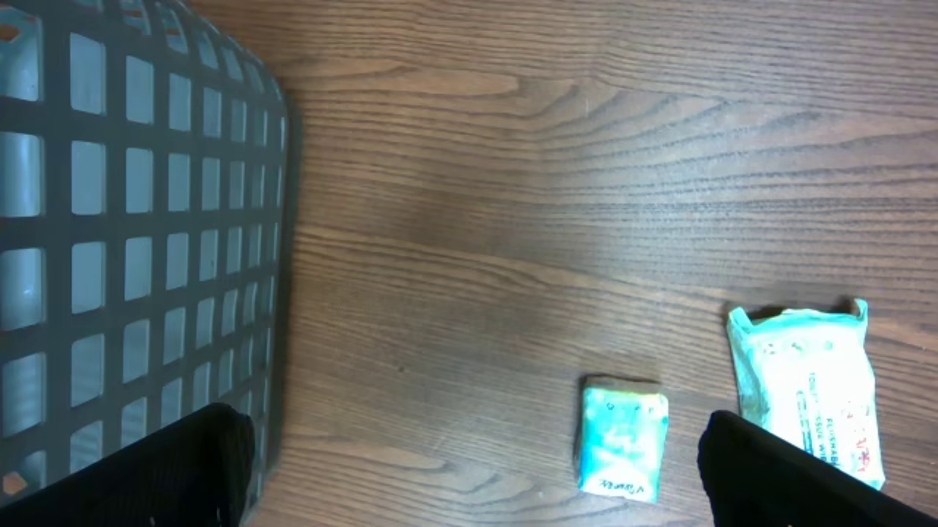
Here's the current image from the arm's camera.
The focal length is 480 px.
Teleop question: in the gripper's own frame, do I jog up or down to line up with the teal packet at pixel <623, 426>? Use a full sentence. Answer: In the tool frame, pointing straight at the teal packet at pixel <623, 426> requires the gripper to move down.
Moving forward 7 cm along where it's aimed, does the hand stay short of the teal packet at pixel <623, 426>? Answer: yep
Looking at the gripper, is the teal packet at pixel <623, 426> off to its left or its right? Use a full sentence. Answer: The teal packet at pixel <623, 426> is positioned to the gripper's right.
